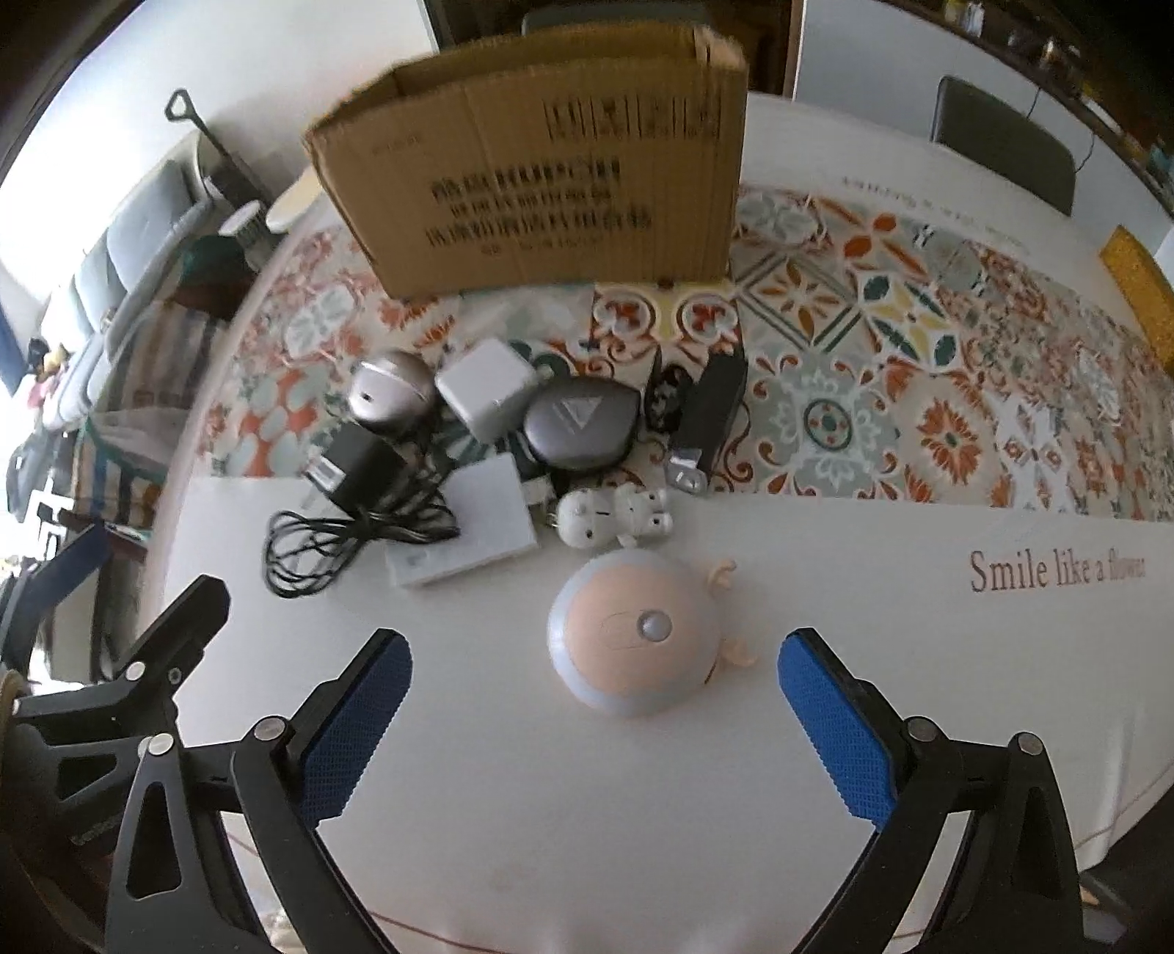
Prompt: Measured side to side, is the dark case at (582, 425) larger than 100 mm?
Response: no

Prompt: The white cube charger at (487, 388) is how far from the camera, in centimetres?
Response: about 21.6 cm

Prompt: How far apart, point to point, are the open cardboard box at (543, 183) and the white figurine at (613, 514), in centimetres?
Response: about 18.0 cm

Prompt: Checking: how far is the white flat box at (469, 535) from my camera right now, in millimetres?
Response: about 207 mm

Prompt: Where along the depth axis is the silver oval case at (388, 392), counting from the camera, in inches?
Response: about 9.0 in

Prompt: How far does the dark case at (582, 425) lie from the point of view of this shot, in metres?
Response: about 0.207 m

